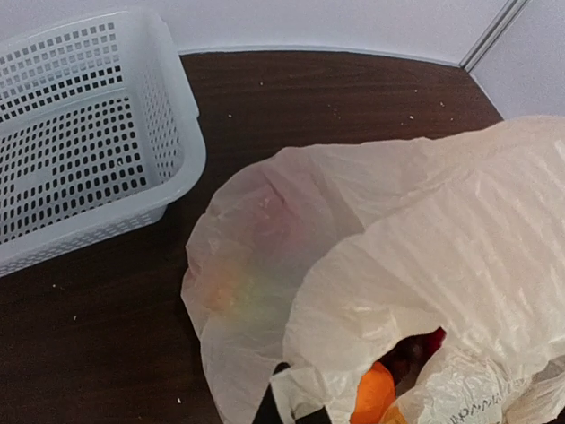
Between pixel (194, 193) and pixel (175, 66), which is at greater depth?
Pixel (194, 193)
Give me the depth of pixel (175, 410). [millimetres] A rough figure will do.
200 mm
Estimate depth: pixel (200, 238). [millimetres] A rough figure will do.
257 mm
From this vantage point, how far off is pixel (88, 256)? [millimetres] A rough figure will do.
237 mm
what depth is pixel (61, 237) at
[millimetres] A rough figure will do.
144 mm
